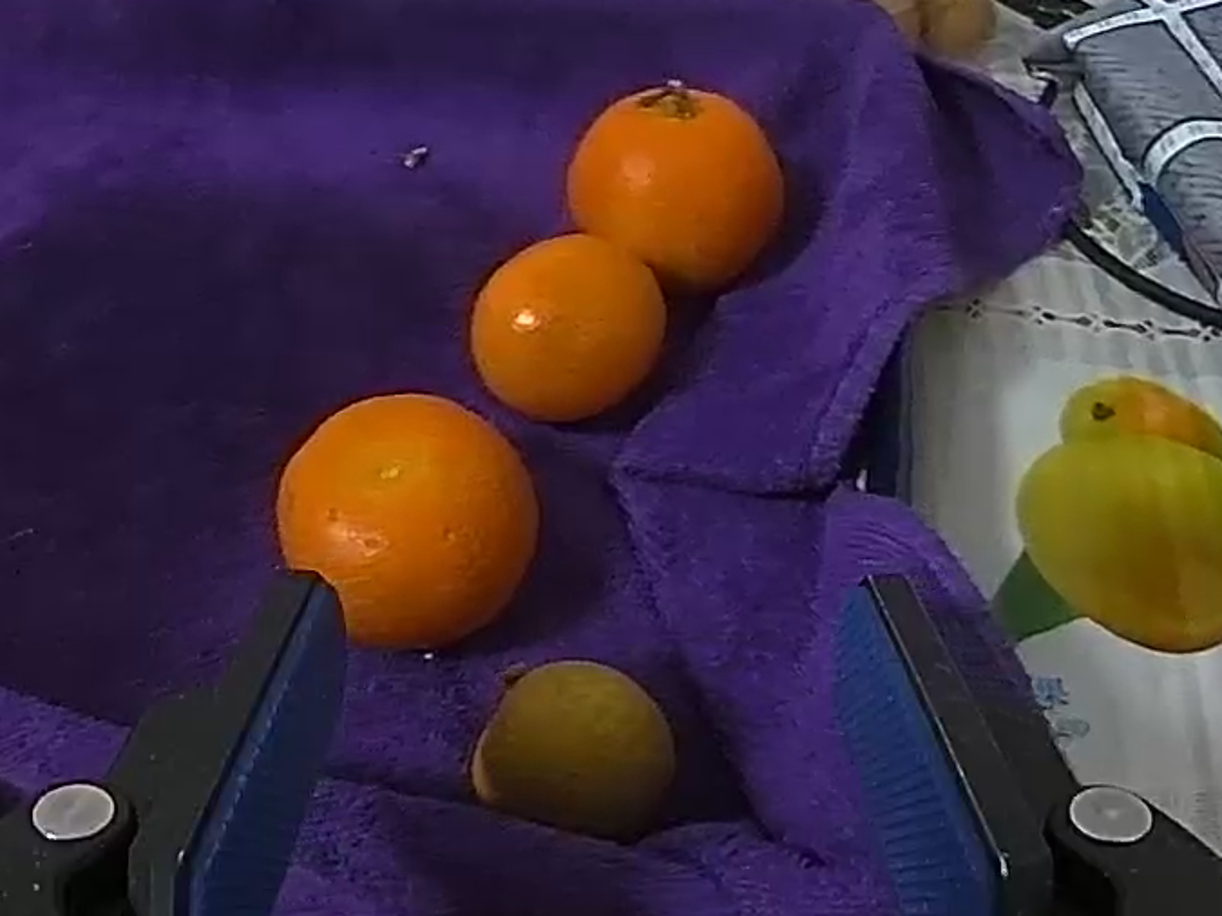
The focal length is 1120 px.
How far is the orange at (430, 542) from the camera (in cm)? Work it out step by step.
Physical size ≈ 3.8 cm
Endpoints: (327, 418), (493, 617)
Apparent size = √((493 − 327)² + (617 − 418)²) = 259 px
Depth = focal length × physical size / apparent size = 1120 × 3.8 / 259 = 16.4 cm
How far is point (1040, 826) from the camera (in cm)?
7.3
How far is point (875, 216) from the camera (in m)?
0.196
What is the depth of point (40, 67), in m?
0.290
